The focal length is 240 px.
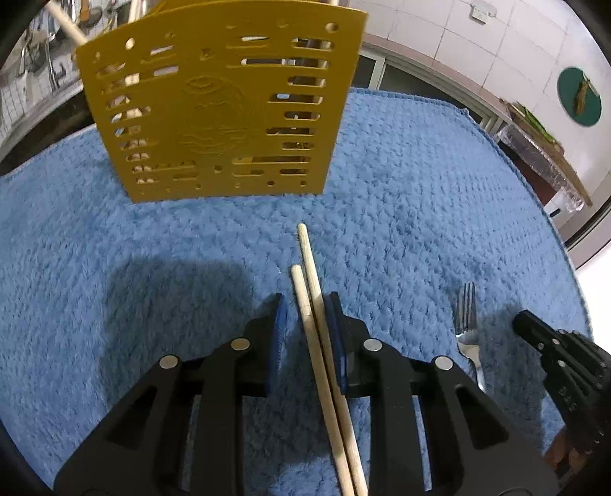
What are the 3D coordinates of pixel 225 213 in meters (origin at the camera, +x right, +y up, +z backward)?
(-0.054, 0.020, -0.152)

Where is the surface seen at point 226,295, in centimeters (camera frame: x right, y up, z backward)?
(-4.4, -2.9, -12.4)

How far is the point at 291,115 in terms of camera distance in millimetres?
116

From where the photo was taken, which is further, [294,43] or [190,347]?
[190,347]

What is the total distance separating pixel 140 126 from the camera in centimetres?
9.8

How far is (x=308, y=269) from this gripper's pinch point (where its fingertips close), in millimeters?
20

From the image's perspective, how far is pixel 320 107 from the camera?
0.112 metres

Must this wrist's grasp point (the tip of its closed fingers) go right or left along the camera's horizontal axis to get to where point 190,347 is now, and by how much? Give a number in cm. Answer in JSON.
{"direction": "left", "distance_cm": 6.0}

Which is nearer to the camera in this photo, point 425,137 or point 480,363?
point 480,363

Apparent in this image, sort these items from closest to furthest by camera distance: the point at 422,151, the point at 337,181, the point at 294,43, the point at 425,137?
the point at 294,43 → the point at 337,181 → the point at 422,151 → the point at 425,137

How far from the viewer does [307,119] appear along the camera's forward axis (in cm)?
11.9

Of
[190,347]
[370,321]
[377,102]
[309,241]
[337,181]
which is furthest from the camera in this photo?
[377,102]

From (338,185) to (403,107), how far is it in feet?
0.786

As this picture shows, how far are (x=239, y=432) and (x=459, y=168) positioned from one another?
1.034 ft

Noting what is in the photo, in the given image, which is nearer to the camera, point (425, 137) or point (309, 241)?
point (309, 241)

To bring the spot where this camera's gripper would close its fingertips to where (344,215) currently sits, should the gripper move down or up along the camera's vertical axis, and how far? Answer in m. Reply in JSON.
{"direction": "up", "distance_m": 0.055}

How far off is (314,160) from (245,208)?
56mm

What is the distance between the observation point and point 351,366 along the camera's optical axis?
69 millimetres

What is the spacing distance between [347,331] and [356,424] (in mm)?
62

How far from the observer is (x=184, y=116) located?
0.102m

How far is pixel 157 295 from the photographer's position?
11.6 cm

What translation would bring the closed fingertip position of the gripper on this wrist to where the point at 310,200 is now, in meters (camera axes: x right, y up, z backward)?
(0.004, 0.066, -0.038)

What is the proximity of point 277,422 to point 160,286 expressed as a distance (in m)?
0.099

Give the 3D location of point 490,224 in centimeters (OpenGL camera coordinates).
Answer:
(19.4, 1.9, -19.1)

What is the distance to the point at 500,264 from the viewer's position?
0.542 feet

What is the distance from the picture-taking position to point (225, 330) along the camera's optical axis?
114 millimetres

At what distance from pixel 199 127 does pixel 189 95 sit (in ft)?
0.070
